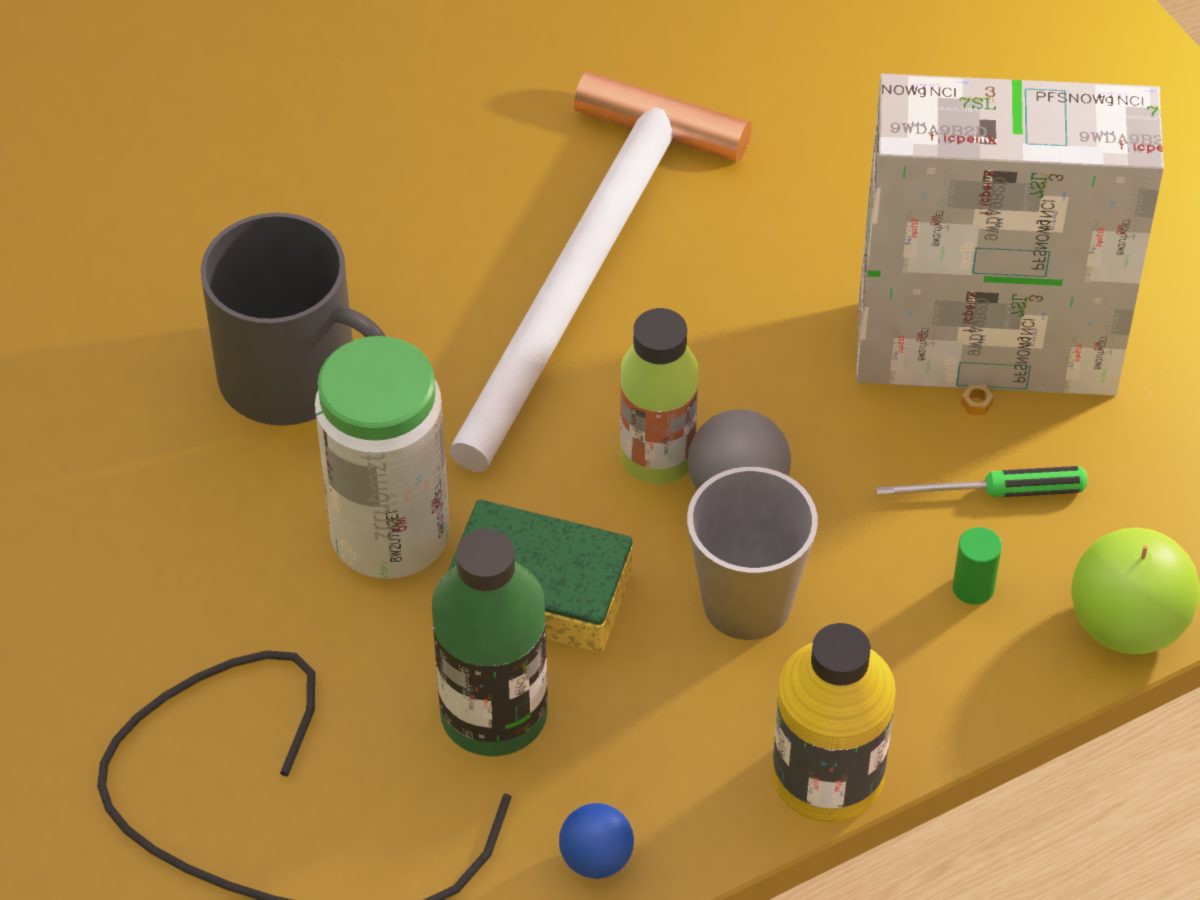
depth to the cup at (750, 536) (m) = 1.79
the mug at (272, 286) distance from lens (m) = 1.90
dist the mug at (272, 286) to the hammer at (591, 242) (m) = 0.19
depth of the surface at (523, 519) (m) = 1.80
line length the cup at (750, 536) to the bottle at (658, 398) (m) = 0.09
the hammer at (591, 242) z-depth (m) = 1.93
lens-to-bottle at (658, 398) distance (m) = 1.79
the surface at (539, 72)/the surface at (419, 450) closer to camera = surface at (419, 450)
